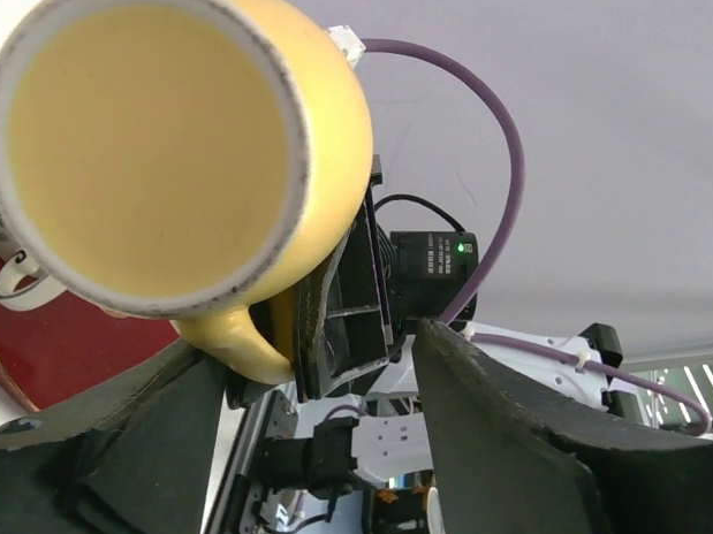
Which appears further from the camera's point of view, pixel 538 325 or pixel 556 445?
pixel 538 325

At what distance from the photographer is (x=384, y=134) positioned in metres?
0.636

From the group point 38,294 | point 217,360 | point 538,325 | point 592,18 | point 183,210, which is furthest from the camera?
point 538,325

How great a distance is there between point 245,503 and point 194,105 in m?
0.586

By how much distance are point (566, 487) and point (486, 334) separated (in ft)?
1.184

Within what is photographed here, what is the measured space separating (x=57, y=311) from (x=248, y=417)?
0.296 m

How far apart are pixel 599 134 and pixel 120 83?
637 mm

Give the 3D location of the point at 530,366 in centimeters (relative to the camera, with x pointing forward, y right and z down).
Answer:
(42.2, 14.4, 8.3)

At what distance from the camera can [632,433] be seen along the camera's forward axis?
68 millimetres

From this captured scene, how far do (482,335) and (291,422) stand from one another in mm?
387

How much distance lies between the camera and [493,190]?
676mm

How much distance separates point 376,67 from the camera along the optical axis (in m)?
0.585

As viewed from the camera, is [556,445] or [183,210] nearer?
[556,445]

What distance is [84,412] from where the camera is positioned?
3.03 inches

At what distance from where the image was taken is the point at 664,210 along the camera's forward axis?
2.179 ft

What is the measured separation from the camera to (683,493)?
0.046m

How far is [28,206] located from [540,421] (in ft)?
0.295

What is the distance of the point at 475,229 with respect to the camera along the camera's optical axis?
720 mm

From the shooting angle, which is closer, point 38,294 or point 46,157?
point 46,157

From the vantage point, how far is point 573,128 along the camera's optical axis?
1.992 ft

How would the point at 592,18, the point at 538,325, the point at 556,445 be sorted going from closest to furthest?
the point at 556,445 → the point at 592,18 → the point at 538,325

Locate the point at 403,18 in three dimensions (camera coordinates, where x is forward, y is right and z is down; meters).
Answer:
(0.547, 0.051, -0.271)

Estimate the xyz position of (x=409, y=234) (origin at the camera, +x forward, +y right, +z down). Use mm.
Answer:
(307, 32, -20)
